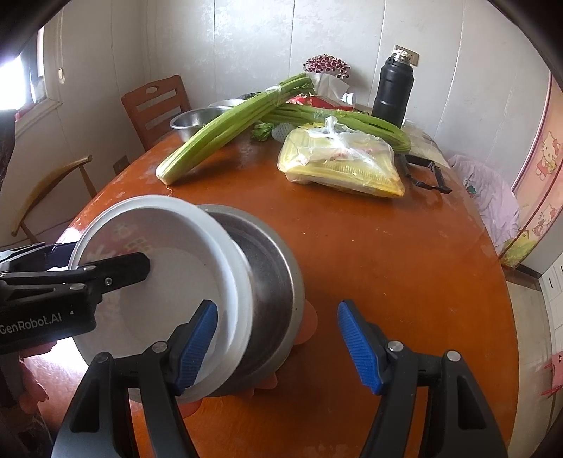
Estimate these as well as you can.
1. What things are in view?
A wooden table holds bowls, long green vegetables, a tied plastic bag of something yellow and a black bottle, with chairs behind and gripper parts in front.
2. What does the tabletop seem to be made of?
It seems to be made of polished reddish-brown wood.
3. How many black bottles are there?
There is one black bottle.
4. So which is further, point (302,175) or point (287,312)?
point (302,175)
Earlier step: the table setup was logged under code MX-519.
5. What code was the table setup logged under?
MX-519
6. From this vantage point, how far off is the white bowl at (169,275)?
12.3 centimetres
